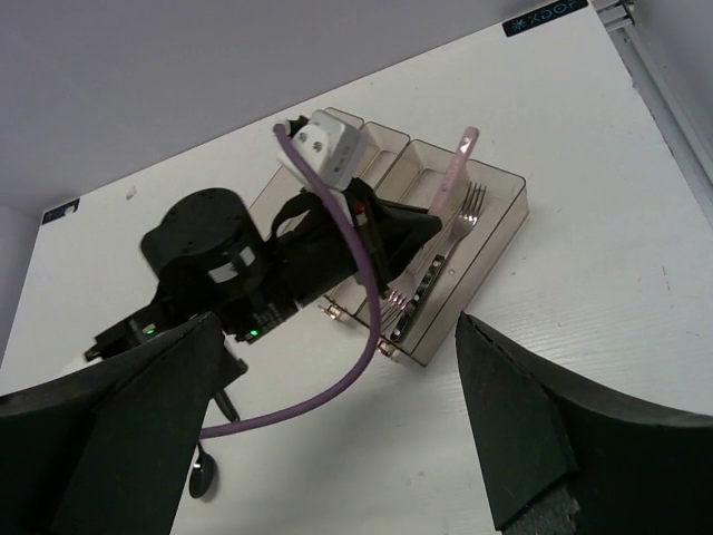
[request] Range to the black spoon at pixel <203, 475>? Tell me briefly.
[reply] Close to 528 millimeters.
[request] which of pixel <586, 478> and pixel <51, 295> does the camera see from farther away
Answer in a sentence.
[reply] That's pixel <51, 295>.
[request] Next: pixel <562, 516> or pixel <138, 16>, which is closer to the camera? Answer in a sentence.
[reply] Pixel <562, 516> sits closer.
[request] Tell me how far into the scene pixel <361, 394> sits, measured from the camera. Tell me briefly.
[reply] Looks like 504 millimeters.
[request] From the camera, how far is pixel <358, 56>? Tell me briefly.
[reply] Roughly 673 millimeters.
[request] Check: pixel <124, 293> nearer than 1000 millimeters to camera?
[reply] Yep.
[request] Any idea how far the black spoon at pixel <203, 475> is from pixel <586, 478>? Tell me briefly.
[reply] Around 555 millimeters, point to point.
